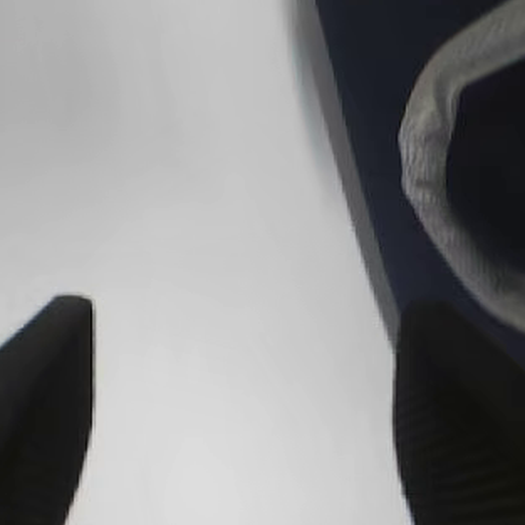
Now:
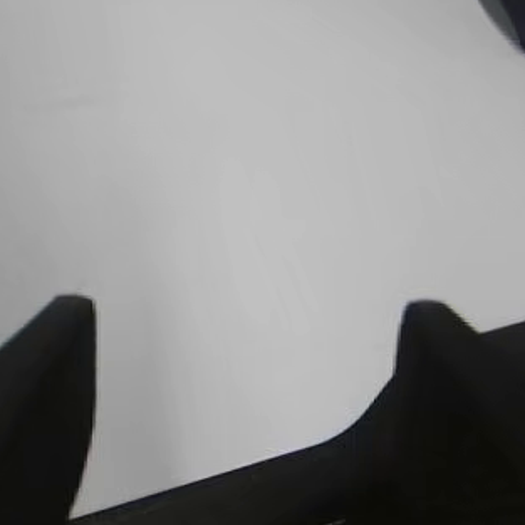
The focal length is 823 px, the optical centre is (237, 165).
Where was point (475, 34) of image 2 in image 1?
[386, 367]
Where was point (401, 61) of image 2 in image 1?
[297, 405]
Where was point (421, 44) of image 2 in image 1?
[323, 382]
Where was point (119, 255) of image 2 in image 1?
out of view
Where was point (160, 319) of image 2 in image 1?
out of view
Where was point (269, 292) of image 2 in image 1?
out of view
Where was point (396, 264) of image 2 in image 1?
out of view
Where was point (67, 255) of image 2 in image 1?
out of view
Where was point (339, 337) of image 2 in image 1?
out of view
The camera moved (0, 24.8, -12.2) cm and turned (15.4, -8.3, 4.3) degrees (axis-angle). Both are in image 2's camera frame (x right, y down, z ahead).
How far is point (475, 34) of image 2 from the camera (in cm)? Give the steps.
Same point in image 1: (386, 367)
Lens distortion: small
Without the rotation = (386, 367) rotated by (-15.4, 8.3, -4.3) degrees = (565, 621)
Shift in y = 621 - 34 = 587 px
Pixels from centre = 621 - 165 = 456 px
Depth = (focal length · move down - pixels from centre · move ahead) / shift = (823 · 24.8 - 456 · (-12.2)) / 587 = (20410.4 - (-5563.2)) / 587 = 25973.6 / 587 = 44.2 cm
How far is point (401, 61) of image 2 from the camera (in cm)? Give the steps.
Same point in image 1: (297, 405)
Lens distortion: small
Without the rotation = (297, 405) rotated by (-15.4, 8.3, -4.3) degrees = (466, 671)
Shift in y = 671 - 61 = 610 px
Pixels from centre = 671 - 165 = 506 px
Depth = (focal length · move down - pixels from centre · move ahead) / shift = (823 · 24.8 - 506 · (-12.2)) / 610 = (20410.4 - (-6173.2)) / 610 = 26583.6 / 610 = 43.6 cm
